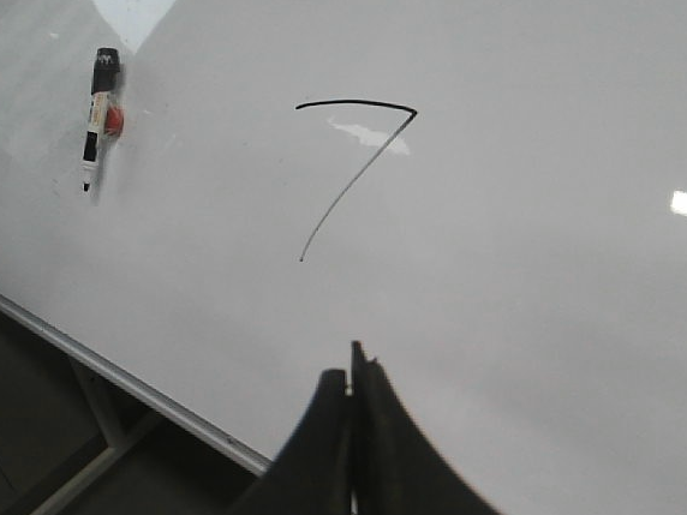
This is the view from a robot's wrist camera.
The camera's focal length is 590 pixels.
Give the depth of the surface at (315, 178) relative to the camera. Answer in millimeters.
480mm.
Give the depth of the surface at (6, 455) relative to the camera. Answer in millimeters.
1076mm.
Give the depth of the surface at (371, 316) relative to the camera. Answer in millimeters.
452mm.
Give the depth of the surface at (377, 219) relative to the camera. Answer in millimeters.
449mm.
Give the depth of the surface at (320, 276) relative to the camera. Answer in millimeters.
478mm.
